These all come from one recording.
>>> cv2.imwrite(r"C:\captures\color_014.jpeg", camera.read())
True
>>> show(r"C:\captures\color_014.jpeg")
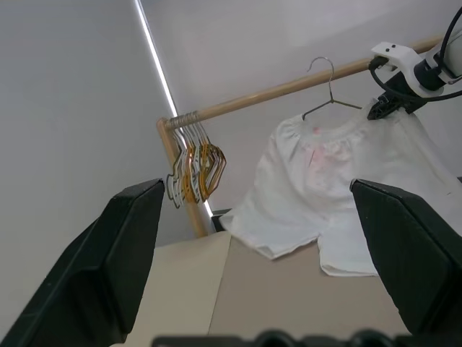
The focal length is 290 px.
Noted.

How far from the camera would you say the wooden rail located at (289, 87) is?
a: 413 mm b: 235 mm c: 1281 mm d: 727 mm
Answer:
d
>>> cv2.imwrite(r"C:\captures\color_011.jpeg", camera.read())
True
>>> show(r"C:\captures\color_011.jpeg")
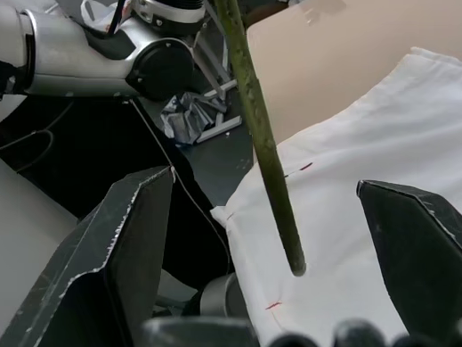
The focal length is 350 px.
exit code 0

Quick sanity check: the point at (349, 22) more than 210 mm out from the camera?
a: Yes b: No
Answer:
a
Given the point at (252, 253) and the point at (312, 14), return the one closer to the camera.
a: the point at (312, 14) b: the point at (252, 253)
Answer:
b
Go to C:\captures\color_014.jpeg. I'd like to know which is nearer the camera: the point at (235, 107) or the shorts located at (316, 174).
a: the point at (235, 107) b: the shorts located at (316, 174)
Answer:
b
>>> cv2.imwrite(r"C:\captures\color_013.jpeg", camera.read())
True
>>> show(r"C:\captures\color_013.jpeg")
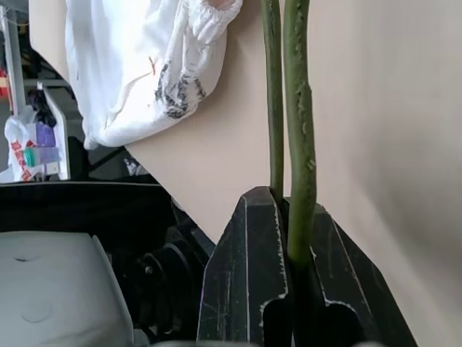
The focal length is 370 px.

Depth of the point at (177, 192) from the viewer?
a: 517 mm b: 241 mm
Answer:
b
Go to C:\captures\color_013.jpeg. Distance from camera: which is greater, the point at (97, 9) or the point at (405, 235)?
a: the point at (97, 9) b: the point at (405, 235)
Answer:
a
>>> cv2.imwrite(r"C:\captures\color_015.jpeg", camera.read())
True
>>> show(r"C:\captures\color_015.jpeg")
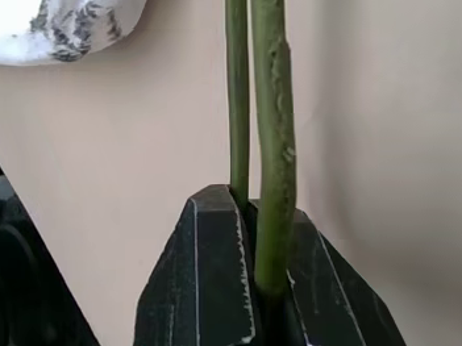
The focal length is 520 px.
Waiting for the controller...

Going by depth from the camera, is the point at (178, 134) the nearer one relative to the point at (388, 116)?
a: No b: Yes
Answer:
a
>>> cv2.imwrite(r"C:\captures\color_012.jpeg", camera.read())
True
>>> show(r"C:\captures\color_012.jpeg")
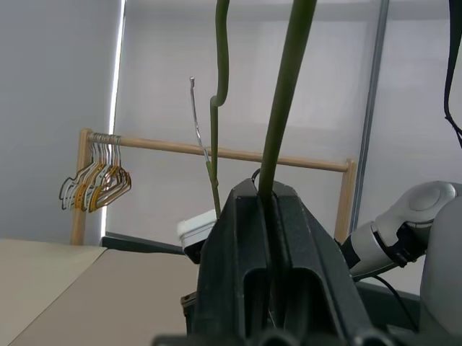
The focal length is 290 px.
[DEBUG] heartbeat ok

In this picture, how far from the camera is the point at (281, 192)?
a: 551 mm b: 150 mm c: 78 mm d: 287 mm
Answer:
c
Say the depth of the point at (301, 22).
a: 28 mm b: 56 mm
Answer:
b
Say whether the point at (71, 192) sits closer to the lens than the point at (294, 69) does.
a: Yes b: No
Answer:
b
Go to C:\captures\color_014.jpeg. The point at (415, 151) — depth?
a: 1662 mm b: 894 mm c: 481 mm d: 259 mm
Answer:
c
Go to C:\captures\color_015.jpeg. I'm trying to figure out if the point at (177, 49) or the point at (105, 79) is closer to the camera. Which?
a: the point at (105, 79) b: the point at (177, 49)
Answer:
b
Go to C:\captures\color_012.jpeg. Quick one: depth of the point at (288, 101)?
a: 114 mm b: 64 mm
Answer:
b
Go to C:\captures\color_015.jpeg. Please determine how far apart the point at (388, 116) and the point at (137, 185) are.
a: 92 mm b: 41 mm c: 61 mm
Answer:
a
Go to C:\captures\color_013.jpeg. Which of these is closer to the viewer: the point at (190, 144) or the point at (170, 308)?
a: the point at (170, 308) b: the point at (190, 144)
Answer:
b
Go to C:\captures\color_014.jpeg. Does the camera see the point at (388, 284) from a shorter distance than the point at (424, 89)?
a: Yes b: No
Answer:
a
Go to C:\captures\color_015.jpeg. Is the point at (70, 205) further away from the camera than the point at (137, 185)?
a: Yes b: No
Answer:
a
